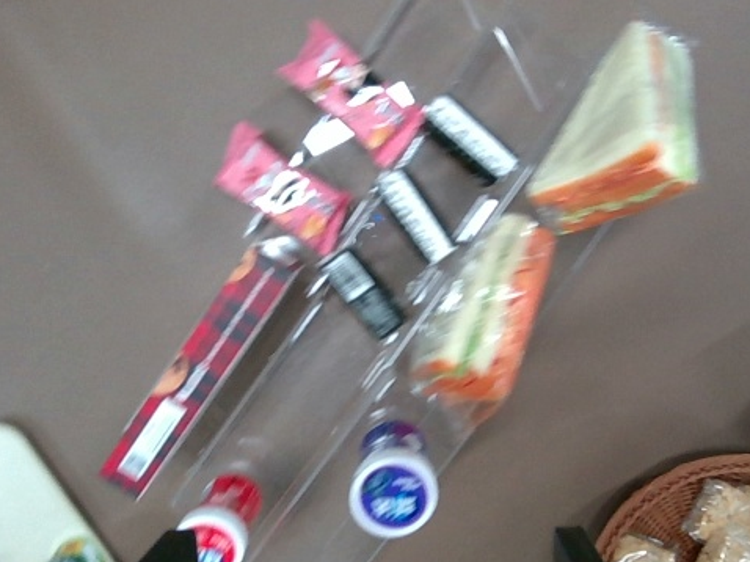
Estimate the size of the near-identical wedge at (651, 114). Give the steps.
Actual size ≈ 14.9 cm
Endpoints: (584, 230), (689, 52)
Size in the image = √((689 − 584)² + (230 − 52)²) = 207 px
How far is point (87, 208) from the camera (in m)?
0.58
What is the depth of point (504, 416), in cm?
62.4
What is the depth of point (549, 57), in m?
0.57
